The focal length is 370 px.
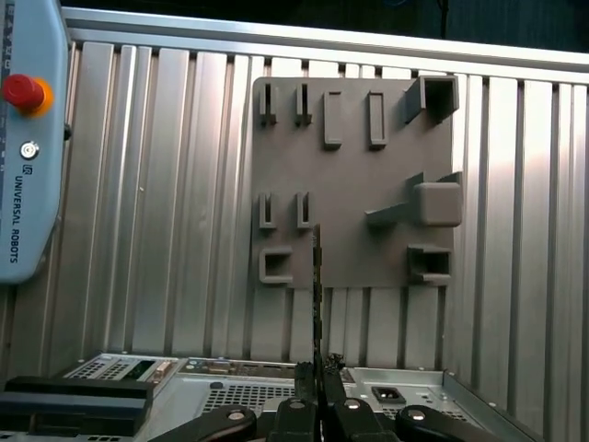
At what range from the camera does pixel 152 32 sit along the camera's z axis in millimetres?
381

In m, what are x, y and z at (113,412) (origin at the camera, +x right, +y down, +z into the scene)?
(-0.108, 0.112, 0.218)

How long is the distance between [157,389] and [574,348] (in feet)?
1.354

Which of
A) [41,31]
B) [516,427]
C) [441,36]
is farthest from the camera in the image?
[441,36]

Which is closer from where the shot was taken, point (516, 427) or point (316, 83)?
point (516, 427)

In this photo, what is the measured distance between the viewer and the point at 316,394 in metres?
0.127

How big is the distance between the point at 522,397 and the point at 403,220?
0.262 meters

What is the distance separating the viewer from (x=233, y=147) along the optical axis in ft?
1.229

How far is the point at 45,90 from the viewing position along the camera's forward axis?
12.98 inches

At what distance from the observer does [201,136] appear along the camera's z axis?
0.374 metres

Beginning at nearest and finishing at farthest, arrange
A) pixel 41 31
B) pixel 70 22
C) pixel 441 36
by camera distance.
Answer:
1. pixel 41 31
2. pixel 70 22
3. pixel 441 36

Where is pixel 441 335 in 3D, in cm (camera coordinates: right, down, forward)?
(15.3, 11.3, 37.5)

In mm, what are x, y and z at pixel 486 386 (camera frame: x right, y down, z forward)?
(200, 166, 374)

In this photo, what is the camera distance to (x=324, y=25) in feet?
3.846

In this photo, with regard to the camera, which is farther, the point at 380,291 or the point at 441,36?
the point at 441,36

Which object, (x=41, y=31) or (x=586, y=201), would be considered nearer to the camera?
(x=41, y=31)

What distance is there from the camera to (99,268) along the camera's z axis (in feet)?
1.196

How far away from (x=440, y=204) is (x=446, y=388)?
0.686 feet

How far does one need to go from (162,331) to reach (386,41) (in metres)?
0.382

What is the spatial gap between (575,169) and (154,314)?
470 millimetres

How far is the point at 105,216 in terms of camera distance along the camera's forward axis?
36.7 centimetres

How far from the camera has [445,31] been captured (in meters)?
1.210

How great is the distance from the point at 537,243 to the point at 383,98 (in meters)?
0.225
